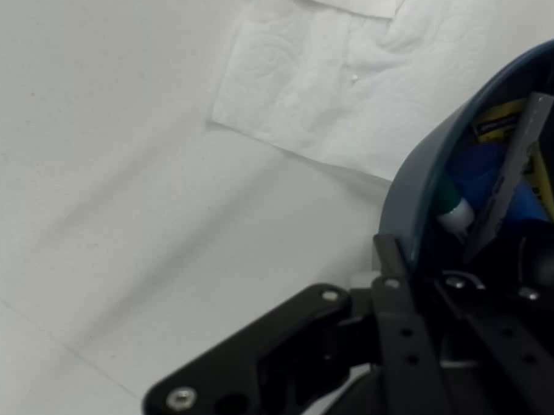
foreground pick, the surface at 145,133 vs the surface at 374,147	the surface at 145,133
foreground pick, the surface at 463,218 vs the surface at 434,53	the surface at 463,218
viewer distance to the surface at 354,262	287 millimetres
